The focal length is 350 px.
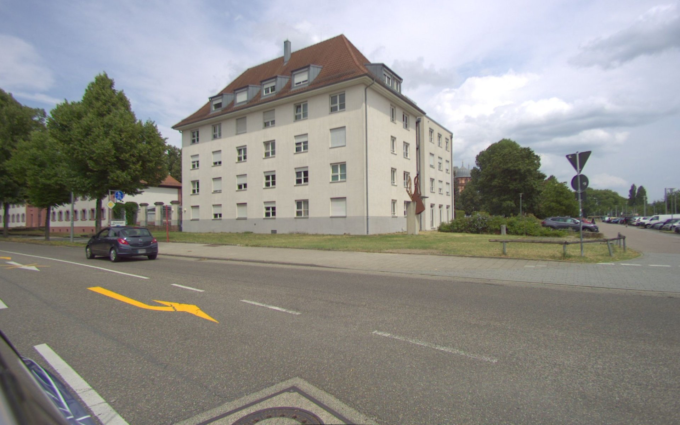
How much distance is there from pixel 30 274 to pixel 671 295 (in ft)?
52.8

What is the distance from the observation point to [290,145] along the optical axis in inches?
1204

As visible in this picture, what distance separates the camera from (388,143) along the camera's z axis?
3019 cm

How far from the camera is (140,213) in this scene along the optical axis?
44569 mm

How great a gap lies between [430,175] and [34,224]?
73.4 meters

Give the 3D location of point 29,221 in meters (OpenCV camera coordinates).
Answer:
(-59.42, 1.96, 68.74)

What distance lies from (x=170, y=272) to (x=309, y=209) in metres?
18.4

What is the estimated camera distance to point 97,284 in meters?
8.58

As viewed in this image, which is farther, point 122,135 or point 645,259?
point 122,135

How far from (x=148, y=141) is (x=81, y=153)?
12.9 ft

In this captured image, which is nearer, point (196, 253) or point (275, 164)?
point (196, 253)

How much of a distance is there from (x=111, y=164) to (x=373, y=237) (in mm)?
17849

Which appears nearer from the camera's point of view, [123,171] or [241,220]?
[123,171]

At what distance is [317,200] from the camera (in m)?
28.8

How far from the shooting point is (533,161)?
7093cm

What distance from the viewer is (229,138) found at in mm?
35133

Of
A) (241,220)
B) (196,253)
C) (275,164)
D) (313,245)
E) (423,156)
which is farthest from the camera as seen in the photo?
(423,156)

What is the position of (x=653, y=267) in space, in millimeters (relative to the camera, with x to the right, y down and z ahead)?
(9047, 1557, 10021)

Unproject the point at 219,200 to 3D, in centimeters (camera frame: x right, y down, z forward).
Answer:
(-1172, -109, 3586)

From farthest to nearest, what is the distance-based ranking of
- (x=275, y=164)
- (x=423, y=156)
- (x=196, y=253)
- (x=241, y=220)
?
(x=423, y=156) → (x=241, y=220) → (x=275, y=164) → (x=196, y=253)

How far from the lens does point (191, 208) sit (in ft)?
127

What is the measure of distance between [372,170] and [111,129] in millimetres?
18151

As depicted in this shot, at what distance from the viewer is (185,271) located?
11.8 metres
